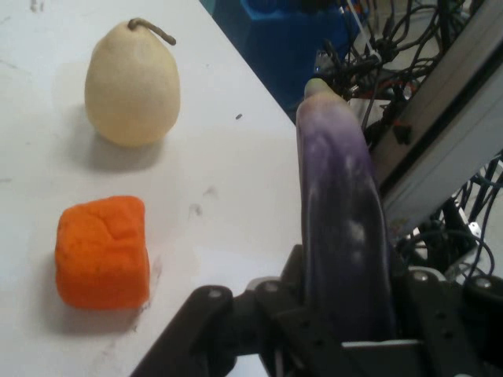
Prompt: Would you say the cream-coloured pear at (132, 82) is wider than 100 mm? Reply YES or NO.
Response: NO

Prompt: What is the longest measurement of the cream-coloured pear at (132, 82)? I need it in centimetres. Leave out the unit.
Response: 9

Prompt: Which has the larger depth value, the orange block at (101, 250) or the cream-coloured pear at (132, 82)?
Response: cream-coloured pear

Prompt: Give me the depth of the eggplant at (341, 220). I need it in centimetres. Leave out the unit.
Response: 16

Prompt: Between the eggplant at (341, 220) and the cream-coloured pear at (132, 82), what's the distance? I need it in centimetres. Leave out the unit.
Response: 20

